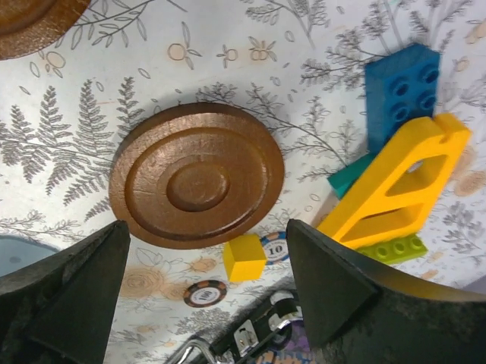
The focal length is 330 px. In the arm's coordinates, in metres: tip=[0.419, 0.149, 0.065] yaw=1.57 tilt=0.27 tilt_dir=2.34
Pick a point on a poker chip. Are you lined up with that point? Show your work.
Poker chip: at (204, 293)
Spot straight below the gripper: (189, 160)
Gap right in the image ≈ 0.007 m
Gap up in the image ≈ -0.154 m
Image right, in the arm's axes = (cos(yaw), sin(yaw)) = (cos(1.57), sin(1.57)) = (0.001, 1.000)
Image up, in the arm's axes = (-sin(yaw), cos(yaw)) = (-1.000, 0.001)
Move = gap right × image right + gap up × image up = 0.007 × (0.001, 1.000) + (-0.154) × (-1.000, 0.001) = (0.154, 0.007) m
New position = tip + move = (0.419, 0.149) + (0.154, 0.007) = (0.573, 0.156) m
Length of the move = √(0.154² + 0.007²) = 0.154 m
Lined up (within 0.02 m)? 0.154 ≥ 0.02, so no
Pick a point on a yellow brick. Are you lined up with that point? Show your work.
Yellow brick: at (244, 257)
Spot straight below the gripper: (189, 160)
Gap right in the image ≈ 0.035 m
Gap up in the image ≈ -0.084 m
Image right, in the arm's axes = (cos(yaw), sin(yaw)) = (cos(1.57), sin(1.57)) = (0.001, 1.000)
Image up, in the arm's axes = (-sin(yaw), cos(yaw)) = (-1.000, 0.001)
Move = gap right × image right + gap up × image up = 0.035 × (0.001, 1.000) + (-0.084) × (-1.000, 0.001) = (0.084, 0.035) m
New position = tip + move = (0.419, 0.149) + (0.084, 0.035) = (0.503, 0.184) m
Length of the move = √(0.084² + 0.035²) = 0.091 m
Lined up (within 0.02 m)? 0.091 ≥ 0.02, so no
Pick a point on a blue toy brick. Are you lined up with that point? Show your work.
Blue toy brick: at (401, 76)
Spot straight below the gripper: (189, 160)
Gap right in the image ≈ 0.112 m
Gap up in the image ≈ 0.044 m
Image right, in the arm's axes = (cos(yaw), sin(yaw)) = (cos(1.57), sin(1.57)) = (0.001, 1.000)
Image up, in the arm's axes = (-sin(yaw), cos(yaw)) = (-1.000, 0.001)
Move = gap right × image right + gap up × image up = 0.112 × (0.001, 1.000) + 0.044 × (-1.000, 0.001) = (-0.044, 0.112) m
New position = tip + move = (0.419, 0.149) + (-0.044, 0.112) = (0.375, 0.261) m
Length of the move = √((-0.044)² + 0.112²) = 0.120 m
Lined up (within 0.02 m)? 0.120 ≥ 0.02, so no
